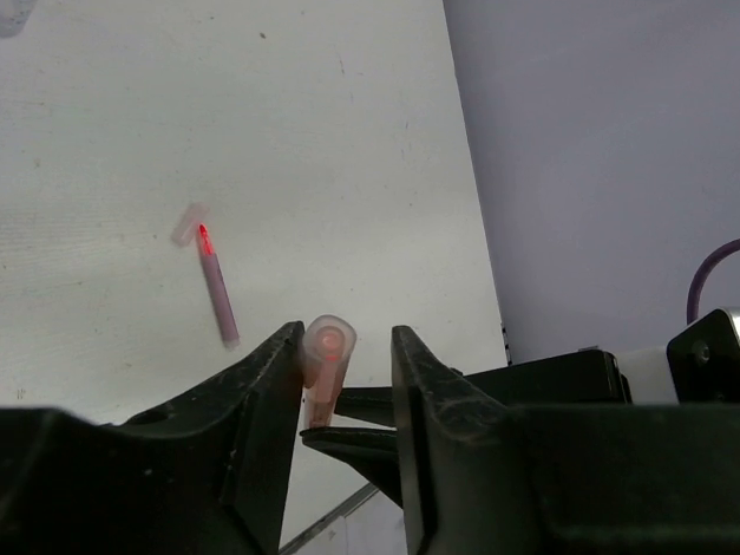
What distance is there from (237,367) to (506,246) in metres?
0.759

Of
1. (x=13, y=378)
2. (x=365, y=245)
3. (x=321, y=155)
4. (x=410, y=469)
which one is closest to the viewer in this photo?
(x=410, y=469)

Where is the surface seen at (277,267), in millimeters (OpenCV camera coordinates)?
(-89, -10, 446)

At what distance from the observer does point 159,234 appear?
1.189ft

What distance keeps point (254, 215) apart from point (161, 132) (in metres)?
0.104

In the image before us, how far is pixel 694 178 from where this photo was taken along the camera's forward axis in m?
0.629

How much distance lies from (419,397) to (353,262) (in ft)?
1.445

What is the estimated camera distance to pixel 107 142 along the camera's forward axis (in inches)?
13.39

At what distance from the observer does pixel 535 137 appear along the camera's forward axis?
0.746 meters

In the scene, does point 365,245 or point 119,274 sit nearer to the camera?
point 119,274

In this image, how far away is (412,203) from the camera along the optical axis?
620 mm

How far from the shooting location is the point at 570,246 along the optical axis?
74.5 centimetres

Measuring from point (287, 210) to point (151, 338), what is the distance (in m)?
0.180

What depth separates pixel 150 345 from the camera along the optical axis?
34.9 centimetres

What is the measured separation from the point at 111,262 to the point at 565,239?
0.654 metres

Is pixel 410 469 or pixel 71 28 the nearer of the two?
pixel 410 469

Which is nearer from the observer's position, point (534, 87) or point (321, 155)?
point (321, 155)

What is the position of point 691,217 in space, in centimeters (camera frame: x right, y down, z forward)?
(44.3, -8.2, 63.9)

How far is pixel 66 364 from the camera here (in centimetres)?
30.6

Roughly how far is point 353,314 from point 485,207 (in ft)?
1.346

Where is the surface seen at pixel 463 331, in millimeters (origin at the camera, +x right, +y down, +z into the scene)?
(138, 79, 687)

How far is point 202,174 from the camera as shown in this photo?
0.395 metres

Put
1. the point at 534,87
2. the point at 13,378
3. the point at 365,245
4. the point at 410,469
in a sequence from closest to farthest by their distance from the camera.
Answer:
1. the point at 410,469
2. the point at 13,378
3. the point at 365,245
4. the point at 534,87
